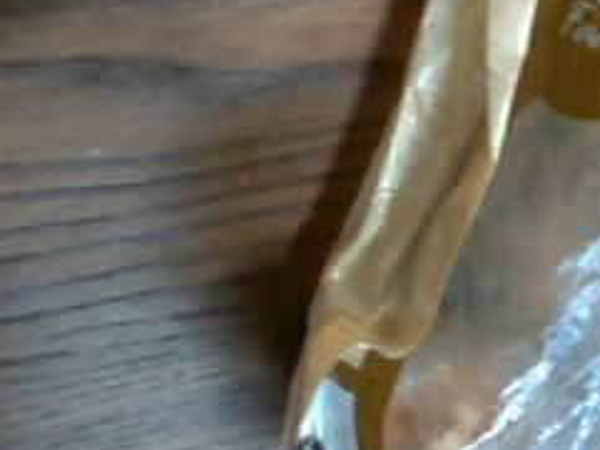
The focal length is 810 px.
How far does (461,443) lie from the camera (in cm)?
11.3

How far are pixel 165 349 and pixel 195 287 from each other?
0.045ft

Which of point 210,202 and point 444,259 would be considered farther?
point 210,202

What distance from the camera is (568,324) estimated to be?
105 millimetres

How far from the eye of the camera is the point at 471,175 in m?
0.11

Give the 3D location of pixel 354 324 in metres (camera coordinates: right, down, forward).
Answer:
(0.008, 0.015, 0.117)

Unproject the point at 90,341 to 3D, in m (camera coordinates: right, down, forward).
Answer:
(-0.035, 0.020, 0.138)

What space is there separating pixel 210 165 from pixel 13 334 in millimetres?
43

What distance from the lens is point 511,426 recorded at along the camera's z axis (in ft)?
0.37

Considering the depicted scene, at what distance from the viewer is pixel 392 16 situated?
0.406 feet

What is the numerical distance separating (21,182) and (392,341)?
5.9 centimetres

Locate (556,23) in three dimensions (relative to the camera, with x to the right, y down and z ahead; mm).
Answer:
(30, -24, 96)

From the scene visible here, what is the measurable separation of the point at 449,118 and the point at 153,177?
0.149ft

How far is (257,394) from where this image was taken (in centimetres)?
15.4

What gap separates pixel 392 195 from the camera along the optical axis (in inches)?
4.91

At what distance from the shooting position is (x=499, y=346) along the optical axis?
10.7cm

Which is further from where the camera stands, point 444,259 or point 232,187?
point 232,187

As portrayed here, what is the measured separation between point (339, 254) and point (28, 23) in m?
0.06

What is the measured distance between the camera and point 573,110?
0.10m

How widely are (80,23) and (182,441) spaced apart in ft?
0.27

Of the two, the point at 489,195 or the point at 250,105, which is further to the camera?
the point at 250,105
